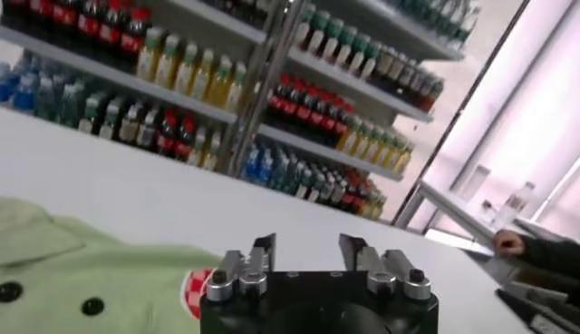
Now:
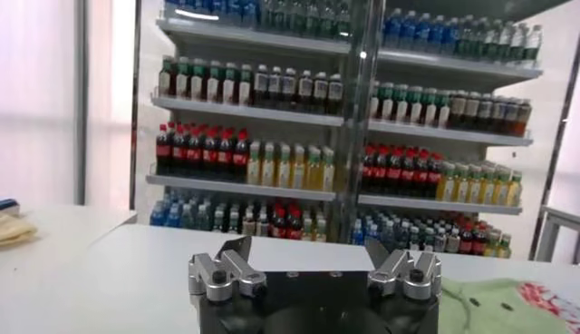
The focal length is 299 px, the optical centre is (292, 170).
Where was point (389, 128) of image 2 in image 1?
[311, 63]
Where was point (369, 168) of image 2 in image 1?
[279, 99]
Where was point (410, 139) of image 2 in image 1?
[328, 82]
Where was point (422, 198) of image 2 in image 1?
[323, 145]
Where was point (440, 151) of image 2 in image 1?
[354, 104]
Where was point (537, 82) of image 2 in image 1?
[457, 66]
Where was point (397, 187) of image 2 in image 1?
[302, 127]
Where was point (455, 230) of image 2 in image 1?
[343, 183]
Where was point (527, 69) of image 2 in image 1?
[454, 49]
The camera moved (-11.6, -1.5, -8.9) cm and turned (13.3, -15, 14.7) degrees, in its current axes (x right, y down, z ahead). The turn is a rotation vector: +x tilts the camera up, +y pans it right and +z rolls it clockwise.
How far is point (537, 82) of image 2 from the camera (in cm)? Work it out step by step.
Same point in image 1: (457, 66)
Lens distortion: small
With the camera's turn undone = (457, 66) rotated by (-13.3, 15, -14.7) degrees = (530, 75)
Parallax in x = 530 - 537 = -7 px, too small to triangulate
Depth ≈ 161.5 cm
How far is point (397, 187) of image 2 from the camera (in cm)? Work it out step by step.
Same point in image 1: (302, 127)
Lens distortion: small
With the camera's turn undone = (302, 127) rotated by (-13.3, 15, -14.7) degrees = (379, 185)
Parallax in x = 379 - 397 = -18 px
Pixels from centre = 379 - 292 = 87 px
Depth = (focal length · move right - pixels from centre · move ahead) / parallax = (299 · (-11.6) - 87 · (-8.9)) / (-18) = (-3468.4 - (-774.3)) / (-18) = -2694.1 / (-18) = 149.7 cm
